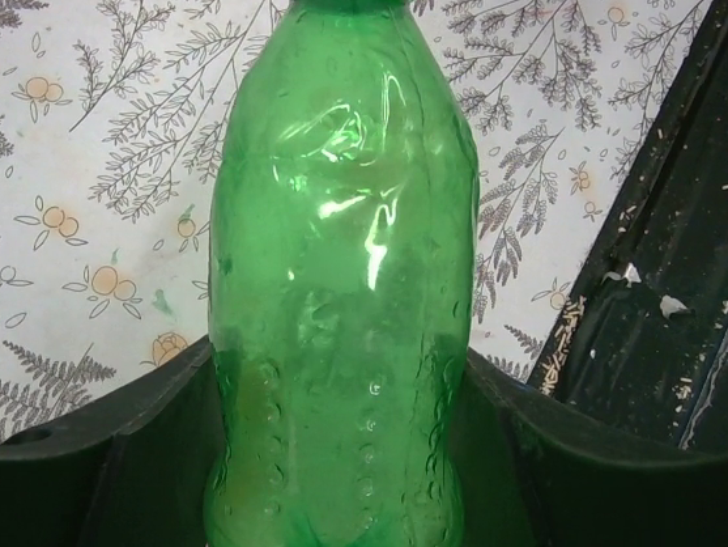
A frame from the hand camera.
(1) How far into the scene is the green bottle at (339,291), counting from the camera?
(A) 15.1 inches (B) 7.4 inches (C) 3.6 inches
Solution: C
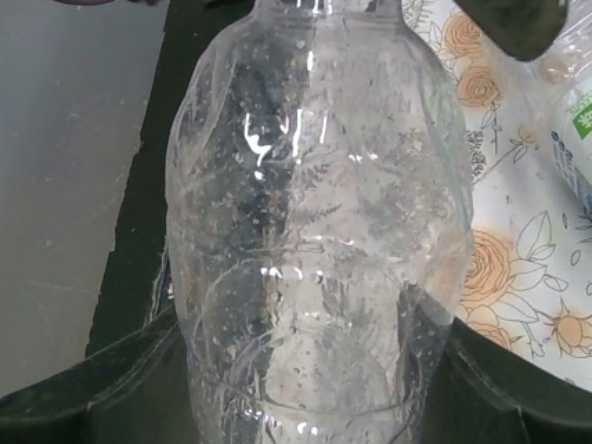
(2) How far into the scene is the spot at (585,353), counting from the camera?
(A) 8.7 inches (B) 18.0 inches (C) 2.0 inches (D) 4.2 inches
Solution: A
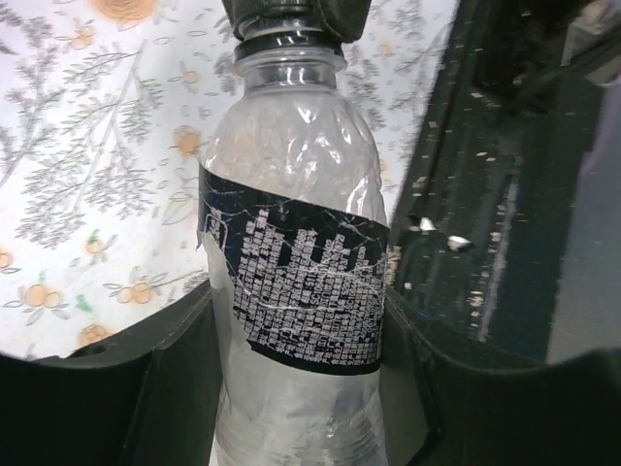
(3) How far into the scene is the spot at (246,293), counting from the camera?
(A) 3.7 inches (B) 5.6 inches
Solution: A
